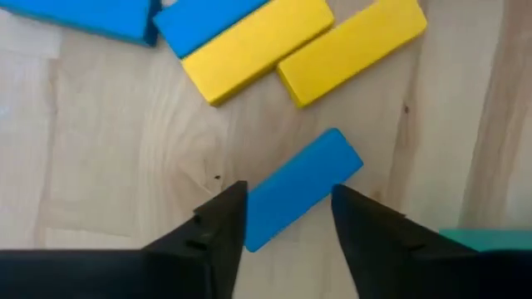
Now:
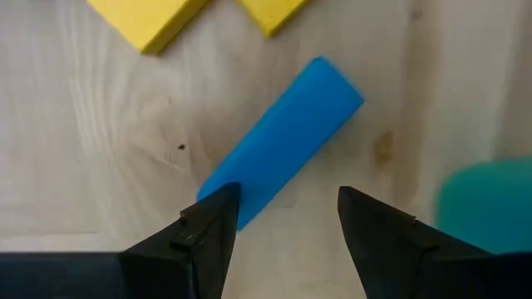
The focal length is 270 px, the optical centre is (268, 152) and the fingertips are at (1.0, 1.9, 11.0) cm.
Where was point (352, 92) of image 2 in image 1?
[355, 156]
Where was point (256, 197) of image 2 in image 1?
[272, 226]
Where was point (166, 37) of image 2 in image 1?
[227, 95]
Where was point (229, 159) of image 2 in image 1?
[255, 192]
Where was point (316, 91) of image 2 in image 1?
[329, 152]
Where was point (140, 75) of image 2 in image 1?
[200, 118]
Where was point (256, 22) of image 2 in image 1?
[295, 97]
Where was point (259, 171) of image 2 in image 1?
[278, 206]
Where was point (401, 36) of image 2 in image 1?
[395, 122]
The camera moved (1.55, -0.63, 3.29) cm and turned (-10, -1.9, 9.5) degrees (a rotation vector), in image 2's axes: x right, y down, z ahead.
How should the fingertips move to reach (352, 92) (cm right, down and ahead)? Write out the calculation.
Same point in image 1: (355, 156)
Lens distortion: small
With the camera's turn undone = (355, 156) rotated by (10, 1.9, -9.5) degrees = (362, 93)
Parallax in x = 362 − 352 = 10 px
Pixels from centre = 362 − 268 = 94 px
Depth = (focal length × move right − pixels from centre × move ahead) ÷ parallax = (270 × 1.55 − 94 × 3.29) ÷ 10 = (418.5 − 309.26) ÷ 10 = 109.24 ÷ 10 = 10.9 cm
Right of the camera = (x − centre x) × depth ÷ focal length = (352 − 268) × 10.9 ÷ 270 = 3.4 cm
Down from the camera = (y − centre y) × depth ÷ focal length = (92 − 152) × 10.9 ÷ 270 = -2.4 cm
Offset = (right, down, depth) − fingertips = (3.4, -2.4, 10.9) − (1.0, 1.9, 11.0) = (2.4, -4.3, -0.1) cm
Is that point where the fingertips would close? no
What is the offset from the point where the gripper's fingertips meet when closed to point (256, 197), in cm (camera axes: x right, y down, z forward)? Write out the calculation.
Same point in image 1: (272, 226)
Lens distortion: small
With the camera's turn undone = (272, 226) rotated by (10, 1.9, -9.5) degrees = (289, 175)
Parallax in x = 289 − 256 = 33 px
Pixels from centre = 289 − 268 = 21 px
Depth = (focal length × move right − pixels from centre × move ahead) ÷ parallax = (270 × 1.55 − 21 × 3.29) ÷ 33 = (418.5 − 69.09) ÷ 33 = 349.41 ÷ 33 = 10.6 cm
Right of the camera = (x − centre x) × depth ÷ focal length = (256 − 268) × 10.6 ÷ 270 = -0.5 cm
Down from the camera = (y − centre y) × depth ÷ focal length = (197 − 152) × 10.6 ÷ 270 = 1.8 cm
Offset = (right, down, depth) − fingertips = (-0.5, 1.8, 10.6) − (1.0, 1.9, 11.0) = (-1.5, -0.1, -0.4) cm
Is that point where the fingertips would close? yes
